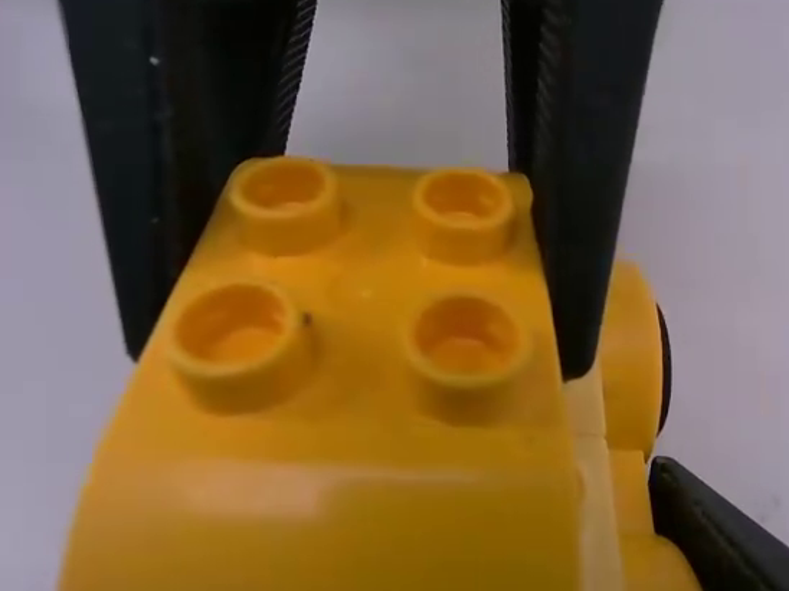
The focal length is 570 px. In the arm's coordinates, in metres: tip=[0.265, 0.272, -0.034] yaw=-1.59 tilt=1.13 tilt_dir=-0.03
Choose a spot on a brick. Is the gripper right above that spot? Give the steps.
Brick: pixel (360, 322)
Going straight down, the gripper lands at: (466, 492)
Error right in the image ≈ -0.009 m
Error up in the image ≈ -0.006 m, after correcting for the viewing angle (in raw pixels, the point is above the landing spot)
Image right, in the arm's axes = (cos(yaw), sin(yaw)) = (cos(-1.59), sin(-1.59)) = (-0.019, -1.000)
Image up, in the arm's axes = (-sin(yaw), cos(yaw)) = (1.000, -0.019)
Move = error right × image right + error up × image up = -0.009 × (-0.019, -1.000) + (-0.006) × (1.000, -0.019) = (-0.006, 0.009) m
New position = tip + move = (0.265, 0.272) + (-0.006, 0.009) = (0.259, 0.281) m
Length of the move = √((-0.006)² + 0.009²) = 0.011 m
Lined up (within 0.02 m)? 0.011 < 0.02, so yes
